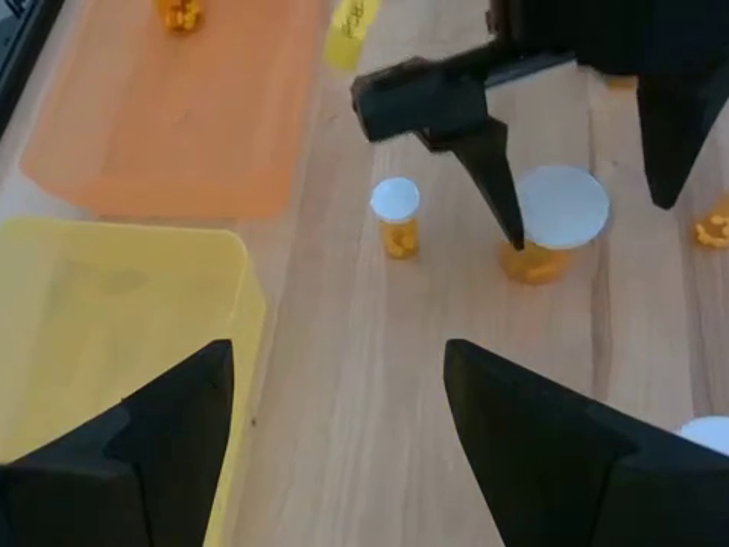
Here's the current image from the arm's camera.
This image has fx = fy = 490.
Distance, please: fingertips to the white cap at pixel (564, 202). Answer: 189 millimeters.
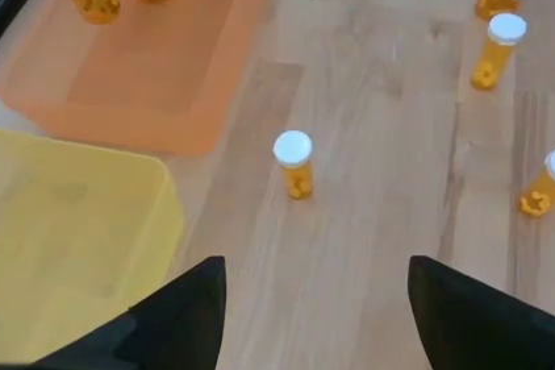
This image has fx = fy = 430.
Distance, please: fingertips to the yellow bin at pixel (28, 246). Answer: 327 millimeters.
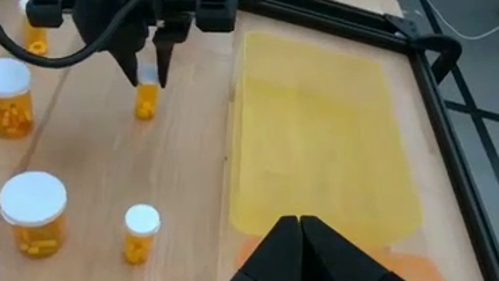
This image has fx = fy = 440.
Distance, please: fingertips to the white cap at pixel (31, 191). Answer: 276 millimeters.
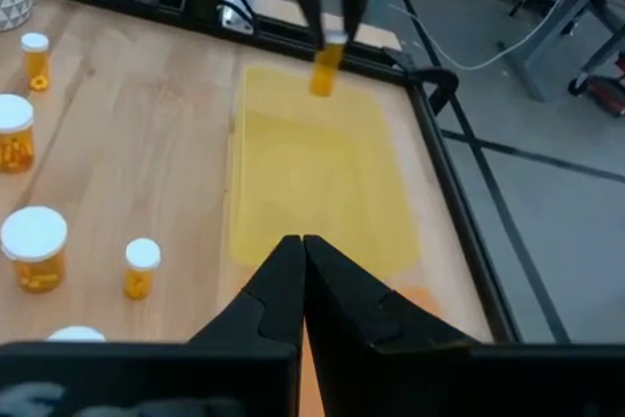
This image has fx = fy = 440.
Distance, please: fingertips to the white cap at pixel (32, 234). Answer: 274 millimeters.
